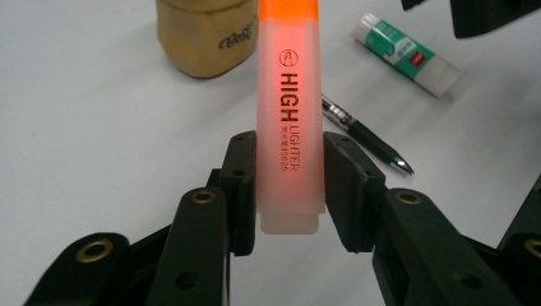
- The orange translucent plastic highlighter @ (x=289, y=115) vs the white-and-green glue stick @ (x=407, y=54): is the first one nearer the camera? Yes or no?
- yes
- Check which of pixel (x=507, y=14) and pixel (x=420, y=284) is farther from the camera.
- pixel (x=507, y=14)
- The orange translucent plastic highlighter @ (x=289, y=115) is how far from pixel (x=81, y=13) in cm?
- 27.9 cm
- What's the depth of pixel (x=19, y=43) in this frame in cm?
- 23.6 cm
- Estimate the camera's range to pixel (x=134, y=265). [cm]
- 6.4 cm
